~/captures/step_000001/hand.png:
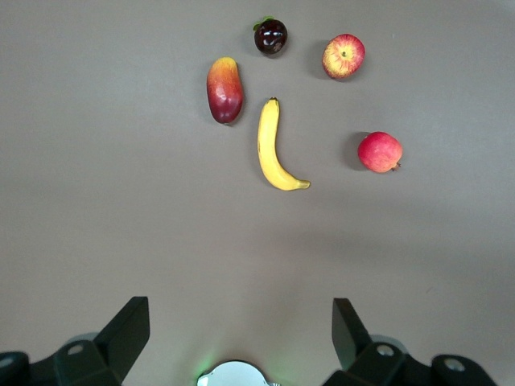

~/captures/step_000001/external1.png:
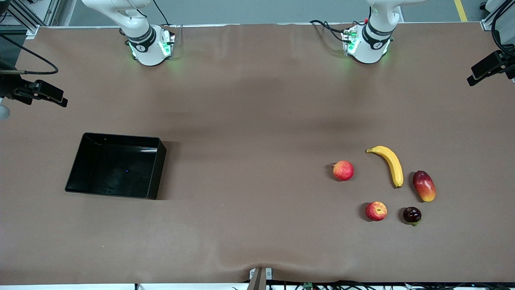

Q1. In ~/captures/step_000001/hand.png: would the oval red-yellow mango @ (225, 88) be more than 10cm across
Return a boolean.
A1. False

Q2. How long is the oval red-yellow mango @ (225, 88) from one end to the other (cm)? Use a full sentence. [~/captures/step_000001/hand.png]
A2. The longest visible dimension of the oval red-yellow mango @ (225, 88) is 12.1cm.

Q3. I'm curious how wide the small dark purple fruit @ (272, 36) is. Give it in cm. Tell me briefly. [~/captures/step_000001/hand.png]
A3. The small dark purple fruit @ (272, 36) is approximately 5.9cm in width.

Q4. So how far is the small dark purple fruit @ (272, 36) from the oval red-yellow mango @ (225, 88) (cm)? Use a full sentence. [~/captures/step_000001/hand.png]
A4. As the crow flies, the small dark purple fruit @ (272, 36) to the oval red-yellow mango @ (225, 88) is 12.6cm.

